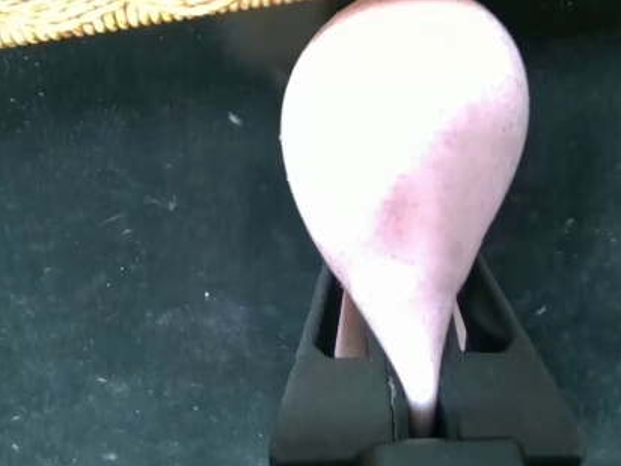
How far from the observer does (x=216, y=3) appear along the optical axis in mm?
116

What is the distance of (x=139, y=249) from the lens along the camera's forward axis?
0.481ft

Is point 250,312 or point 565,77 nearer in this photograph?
point 565,77

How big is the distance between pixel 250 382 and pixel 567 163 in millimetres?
116

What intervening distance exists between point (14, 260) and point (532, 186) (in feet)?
0.500

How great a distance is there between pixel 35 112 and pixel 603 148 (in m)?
0.157

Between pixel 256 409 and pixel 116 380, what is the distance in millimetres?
45

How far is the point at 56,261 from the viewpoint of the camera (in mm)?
149

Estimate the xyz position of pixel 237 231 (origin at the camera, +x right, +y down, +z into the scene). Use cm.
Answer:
(-2.1, 0.0, 14.3)

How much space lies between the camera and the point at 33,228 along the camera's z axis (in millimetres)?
146

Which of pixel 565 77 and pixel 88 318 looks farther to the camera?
pixel 88 318

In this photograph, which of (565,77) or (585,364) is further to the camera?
(585,364)

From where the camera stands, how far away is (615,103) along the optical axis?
0.127m

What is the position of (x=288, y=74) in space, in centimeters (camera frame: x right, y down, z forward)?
(-0.6, -4.2, 13.0)

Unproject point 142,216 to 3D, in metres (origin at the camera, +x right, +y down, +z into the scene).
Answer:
(-0.048, -0.005, 0.143)

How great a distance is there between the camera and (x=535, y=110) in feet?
0.422

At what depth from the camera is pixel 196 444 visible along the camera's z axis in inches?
6.49

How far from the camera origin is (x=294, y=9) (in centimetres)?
12.5

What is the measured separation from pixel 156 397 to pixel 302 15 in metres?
0.123

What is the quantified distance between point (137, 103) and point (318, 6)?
0.180 feet

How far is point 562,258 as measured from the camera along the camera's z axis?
14.1 centimetres
